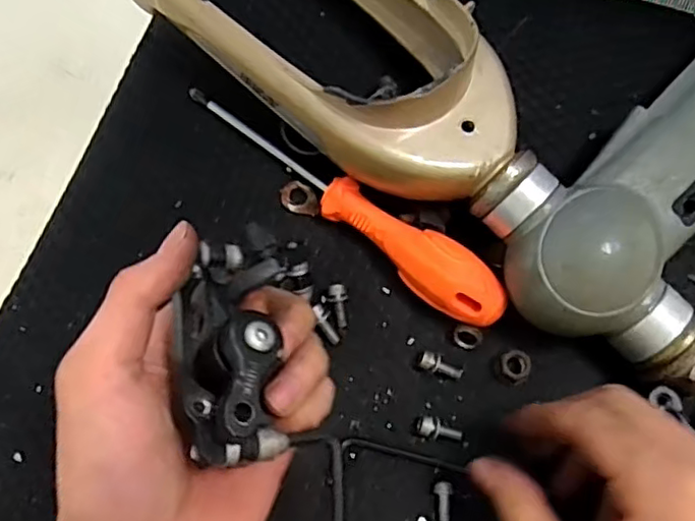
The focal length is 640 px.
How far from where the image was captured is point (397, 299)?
334mm

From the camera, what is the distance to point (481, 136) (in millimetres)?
302

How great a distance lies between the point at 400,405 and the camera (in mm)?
319

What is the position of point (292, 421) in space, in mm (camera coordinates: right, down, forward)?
(-20, 60, 237)

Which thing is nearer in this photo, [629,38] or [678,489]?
[678,489]

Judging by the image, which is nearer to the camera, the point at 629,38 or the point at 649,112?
the point at 649,112

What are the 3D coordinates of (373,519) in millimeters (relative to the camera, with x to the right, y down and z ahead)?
(12, 122, 300)

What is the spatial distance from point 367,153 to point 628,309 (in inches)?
5.46

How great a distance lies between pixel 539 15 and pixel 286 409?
29.1 centimetres

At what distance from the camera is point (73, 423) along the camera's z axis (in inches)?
7.92

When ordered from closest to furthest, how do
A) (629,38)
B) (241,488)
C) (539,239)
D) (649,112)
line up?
(241,488) → (539,239) → (649,112) → (629,38)

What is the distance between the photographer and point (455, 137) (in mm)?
300

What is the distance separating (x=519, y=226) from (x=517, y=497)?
12.1cm

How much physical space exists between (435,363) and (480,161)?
3.97 inches

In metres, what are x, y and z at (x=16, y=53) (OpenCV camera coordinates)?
(-0.463, -0.290, 0.895)

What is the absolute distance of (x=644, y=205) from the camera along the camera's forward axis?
0.30 m

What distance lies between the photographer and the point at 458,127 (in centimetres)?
30.2

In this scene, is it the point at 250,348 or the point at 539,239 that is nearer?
the point at 250,348

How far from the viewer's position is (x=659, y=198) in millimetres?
306

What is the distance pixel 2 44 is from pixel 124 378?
34.35 inches

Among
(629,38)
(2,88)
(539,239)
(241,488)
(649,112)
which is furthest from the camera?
(2,88)

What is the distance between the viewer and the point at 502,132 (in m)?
0.30

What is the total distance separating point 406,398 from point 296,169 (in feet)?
0.43
